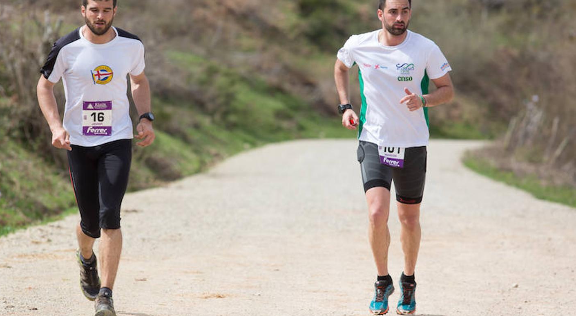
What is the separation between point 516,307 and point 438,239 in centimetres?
906

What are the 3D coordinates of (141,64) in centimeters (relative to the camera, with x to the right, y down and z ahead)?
(-107, -68, 1382)

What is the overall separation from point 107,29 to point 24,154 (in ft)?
63.8

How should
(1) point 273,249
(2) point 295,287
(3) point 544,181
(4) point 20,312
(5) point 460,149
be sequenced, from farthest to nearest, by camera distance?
1. (5) point 460,149
2. (3) point 544,181
3. (1) point 273,249
4. (2) point 295,287
5. (4) point 20,312

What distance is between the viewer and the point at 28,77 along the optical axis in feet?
114

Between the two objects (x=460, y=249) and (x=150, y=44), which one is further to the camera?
(x=150, y=44)

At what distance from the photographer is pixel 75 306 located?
14.4m

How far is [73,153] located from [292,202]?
18.7m

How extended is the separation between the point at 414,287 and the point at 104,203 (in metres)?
2.56

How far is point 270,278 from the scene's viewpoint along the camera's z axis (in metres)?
17.8

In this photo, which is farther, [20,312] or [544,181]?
[544,181]

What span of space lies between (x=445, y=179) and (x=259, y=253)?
22.1 metres

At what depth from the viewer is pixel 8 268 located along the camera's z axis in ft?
58.9

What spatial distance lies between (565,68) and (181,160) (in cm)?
2111

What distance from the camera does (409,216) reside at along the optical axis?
14.4m

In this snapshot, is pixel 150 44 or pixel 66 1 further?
pixel 66 1

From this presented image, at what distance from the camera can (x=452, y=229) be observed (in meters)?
26.3

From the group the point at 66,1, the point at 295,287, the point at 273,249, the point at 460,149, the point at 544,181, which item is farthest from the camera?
the point at 460,149

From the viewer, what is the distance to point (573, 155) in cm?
5780

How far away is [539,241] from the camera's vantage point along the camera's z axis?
23920mm

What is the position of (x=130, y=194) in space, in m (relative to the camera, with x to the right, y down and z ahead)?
(-2.84, 0.66, 34.04)

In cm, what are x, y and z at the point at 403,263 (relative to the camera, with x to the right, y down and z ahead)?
(120, 110, 1967)

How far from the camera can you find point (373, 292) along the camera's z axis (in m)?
16.5
